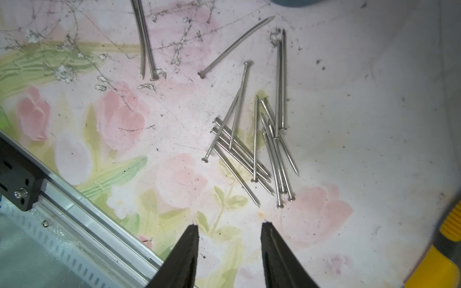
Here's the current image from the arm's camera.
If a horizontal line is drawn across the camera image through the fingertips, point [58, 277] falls below it.
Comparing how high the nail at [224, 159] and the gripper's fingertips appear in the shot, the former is higher.
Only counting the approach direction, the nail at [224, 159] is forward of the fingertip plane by 7.3 centimeters.
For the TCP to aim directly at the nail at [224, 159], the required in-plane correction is 0.5 centimeters to the left and 0.1 centimeters up.
